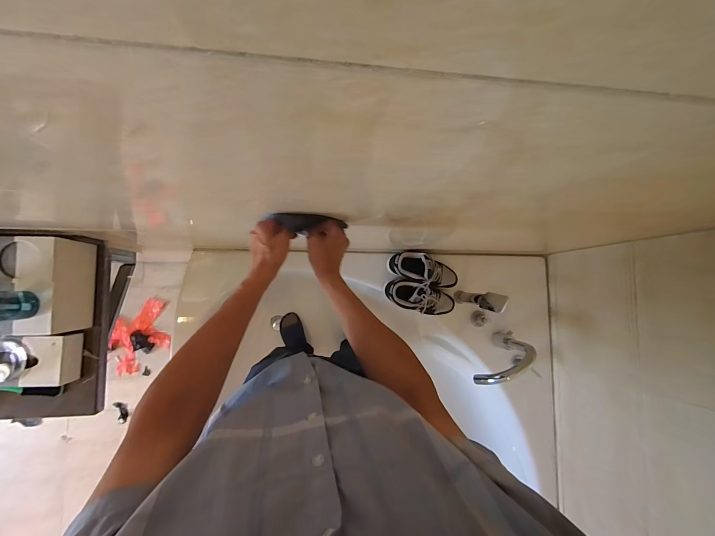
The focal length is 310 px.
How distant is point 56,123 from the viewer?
838 mm

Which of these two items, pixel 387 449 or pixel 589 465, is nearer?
pixel 387 449

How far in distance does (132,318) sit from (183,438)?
1516 millimetres

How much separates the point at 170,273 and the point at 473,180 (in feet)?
5.13

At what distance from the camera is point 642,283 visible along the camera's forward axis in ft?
2.85

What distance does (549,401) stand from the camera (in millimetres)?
1174

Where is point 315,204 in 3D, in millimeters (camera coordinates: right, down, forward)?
(-178, -270, 1304)

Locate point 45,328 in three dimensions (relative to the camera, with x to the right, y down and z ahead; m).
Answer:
(-0.729, 0.141, 0.712)

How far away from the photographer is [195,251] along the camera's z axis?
106.5 centimetres

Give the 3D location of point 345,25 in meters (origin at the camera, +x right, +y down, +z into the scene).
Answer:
(-0.007, -0.131, 0.165)

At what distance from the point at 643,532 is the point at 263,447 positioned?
1153mm

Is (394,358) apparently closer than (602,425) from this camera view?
Yes

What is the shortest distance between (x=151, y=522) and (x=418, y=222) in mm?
962

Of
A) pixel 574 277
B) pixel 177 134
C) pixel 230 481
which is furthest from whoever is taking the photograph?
pixel 177 134

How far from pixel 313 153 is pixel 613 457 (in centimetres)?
142.4

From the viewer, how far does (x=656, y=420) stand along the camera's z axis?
79.9 cm

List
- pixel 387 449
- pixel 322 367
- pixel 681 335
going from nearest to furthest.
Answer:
1. pixel 387 449
2. pixel 322 367
3. pixel 681 335

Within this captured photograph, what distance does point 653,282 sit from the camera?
84.1 cm

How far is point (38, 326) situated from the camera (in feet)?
2.32

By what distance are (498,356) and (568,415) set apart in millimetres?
286

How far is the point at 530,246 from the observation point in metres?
1.26

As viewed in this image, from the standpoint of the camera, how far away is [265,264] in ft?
1.70
